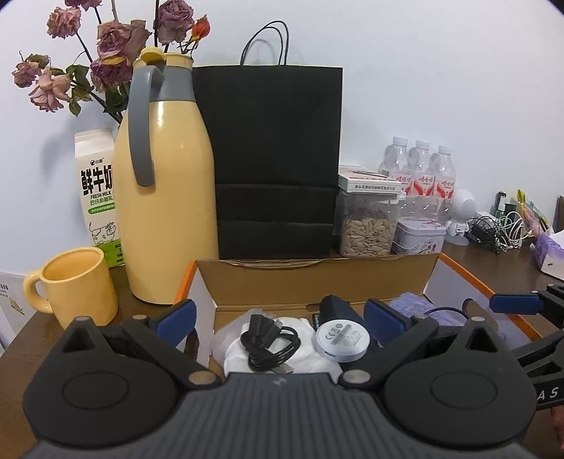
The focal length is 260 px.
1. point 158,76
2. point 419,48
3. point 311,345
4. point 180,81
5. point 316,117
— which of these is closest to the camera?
point 311,345

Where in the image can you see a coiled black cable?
(273,344)

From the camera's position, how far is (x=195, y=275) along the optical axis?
26.4 cm

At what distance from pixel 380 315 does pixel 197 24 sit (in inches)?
13.51

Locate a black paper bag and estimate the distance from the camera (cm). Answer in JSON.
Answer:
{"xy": [271, 162], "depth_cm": 40.7}

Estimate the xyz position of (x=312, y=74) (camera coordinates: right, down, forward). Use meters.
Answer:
(0.050, -0.250, 0.353)

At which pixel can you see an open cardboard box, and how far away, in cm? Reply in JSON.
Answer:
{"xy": [317, 279], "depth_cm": 30.8}

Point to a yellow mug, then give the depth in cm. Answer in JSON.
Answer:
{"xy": [76, 286], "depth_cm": 21.8}

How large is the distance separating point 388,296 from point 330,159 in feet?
0.740

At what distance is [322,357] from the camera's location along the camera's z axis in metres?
0.168

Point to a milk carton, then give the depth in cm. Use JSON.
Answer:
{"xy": [97, 191], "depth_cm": 33.4}

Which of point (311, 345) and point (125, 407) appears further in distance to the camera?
point (311, 345)

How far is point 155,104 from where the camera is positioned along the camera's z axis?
0.795 feet

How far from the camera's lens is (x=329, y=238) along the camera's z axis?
44.7 cm

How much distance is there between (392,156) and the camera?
1.654 ft

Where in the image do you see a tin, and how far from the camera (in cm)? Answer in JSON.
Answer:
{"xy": [420, 237], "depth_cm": 44.4}

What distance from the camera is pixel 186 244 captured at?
0.297m

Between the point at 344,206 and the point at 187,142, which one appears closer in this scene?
the point at 187,142

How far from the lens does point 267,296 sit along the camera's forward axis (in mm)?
310

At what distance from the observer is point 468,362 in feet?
0.178

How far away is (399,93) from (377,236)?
32.6 cm

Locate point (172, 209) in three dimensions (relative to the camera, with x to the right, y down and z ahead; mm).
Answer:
(-119, -29, 274)

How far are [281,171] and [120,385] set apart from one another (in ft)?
1.280
